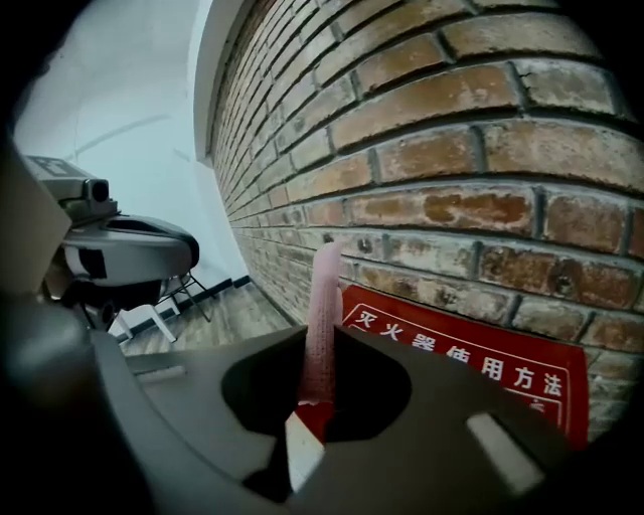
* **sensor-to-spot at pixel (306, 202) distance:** 316 millimetres.
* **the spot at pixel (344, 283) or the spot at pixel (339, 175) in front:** The spot at pixel (339, 175).
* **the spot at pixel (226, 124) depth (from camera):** 531 millimetres.
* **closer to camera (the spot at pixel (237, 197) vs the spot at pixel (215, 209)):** The spot at pixel (237, 197).
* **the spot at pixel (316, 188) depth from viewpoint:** 274 millimetres.
